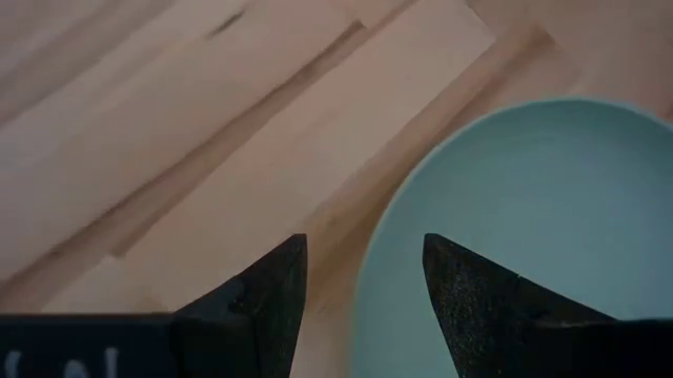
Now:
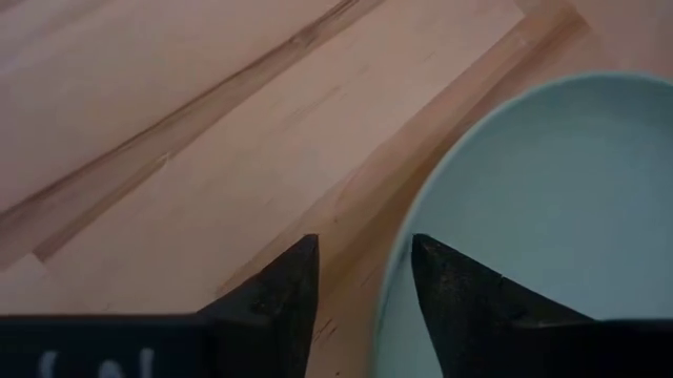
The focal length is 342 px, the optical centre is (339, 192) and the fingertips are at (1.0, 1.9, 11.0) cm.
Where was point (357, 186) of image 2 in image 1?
[349, 193]
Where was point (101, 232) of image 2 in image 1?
[157, 237]
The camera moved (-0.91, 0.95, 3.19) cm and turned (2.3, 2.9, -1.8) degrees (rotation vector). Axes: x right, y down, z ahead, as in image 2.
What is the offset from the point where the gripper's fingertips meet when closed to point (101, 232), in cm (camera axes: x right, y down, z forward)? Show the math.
Match in image 1: (157, 237)
Lens distortion: small, but there's too little parallax to triangulate reliably
Depth ≈ 10.9 cm
Right of the camera = (x − centre x) × depth ÷ focal length = (101 − 339) × 10.9 ÷ 342 = -7.6 cm
Down from the camera = (y − centre y) × depth ÷ focal length = (232 − 192) × 10.9 ÷ 342 = 1.3 cm
Offset = (right, down, depth) − fingertips = (-7.6, 1.3, 10.9) − (1.0, 1.9, 11.0) = (-8.6, -0.6, -0.1) cm
Between the fingers? no
